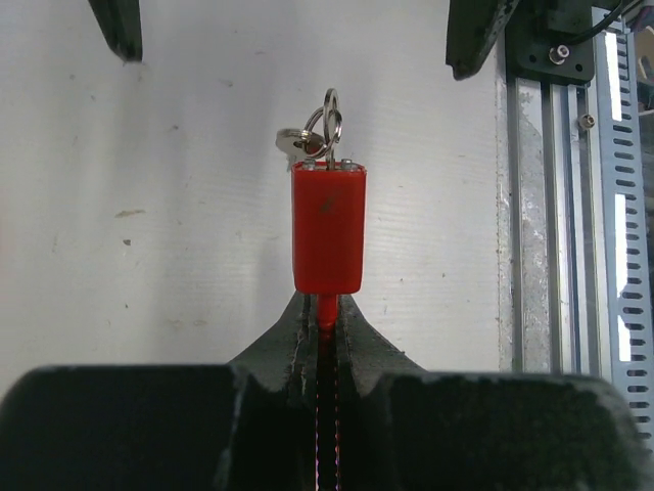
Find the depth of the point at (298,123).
25.2 centimetres
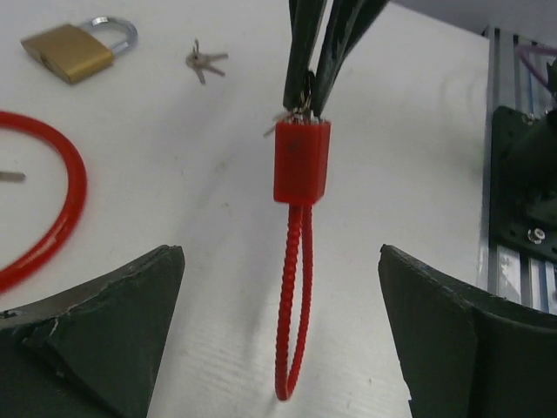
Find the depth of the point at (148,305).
11.5 centimetres
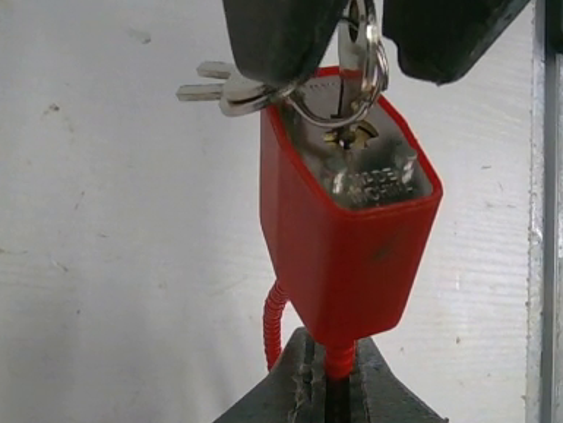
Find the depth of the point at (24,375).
19.8 centimetres
